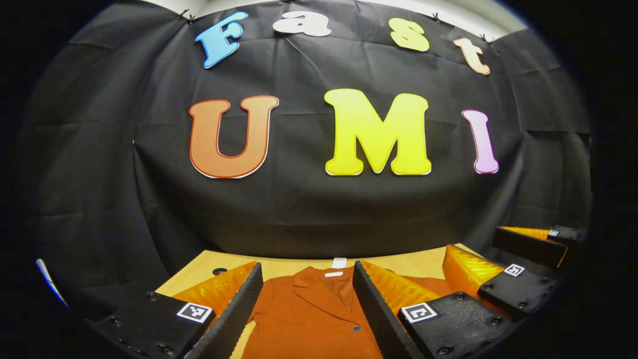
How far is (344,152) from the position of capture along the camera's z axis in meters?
0.57

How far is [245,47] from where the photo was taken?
57.8cm

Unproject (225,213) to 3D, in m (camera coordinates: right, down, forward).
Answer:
(-0.302, 0.124, 0.577)

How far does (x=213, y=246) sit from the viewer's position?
63.1cm

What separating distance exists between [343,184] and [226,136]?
0.41 meters

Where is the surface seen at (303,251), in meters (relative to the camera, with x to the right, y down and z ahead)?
(-0.053, 0.274, 0.622)

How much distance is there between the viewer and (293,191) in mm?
568

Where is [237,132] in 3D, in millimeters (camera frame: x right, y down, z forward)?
(-257, -171, 568)

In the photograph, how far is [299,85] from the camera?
0.58 metres

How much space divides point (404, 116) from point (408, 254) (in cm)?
55.7

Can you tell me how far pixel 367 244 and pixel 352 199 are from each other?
7.97 inches

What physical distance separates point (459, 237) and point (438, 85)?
0.69 metres

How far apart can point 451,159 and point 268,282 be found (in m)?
0.75

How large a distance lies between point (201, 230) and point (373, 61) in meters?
0.96

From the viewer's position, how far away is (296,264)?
59.2cm

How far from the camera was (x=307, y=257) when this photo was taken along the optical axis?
24.71 inches

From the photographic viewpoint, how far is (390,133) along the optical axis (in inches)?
22.76

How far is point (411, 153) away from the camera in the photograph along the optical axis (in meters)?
0.58
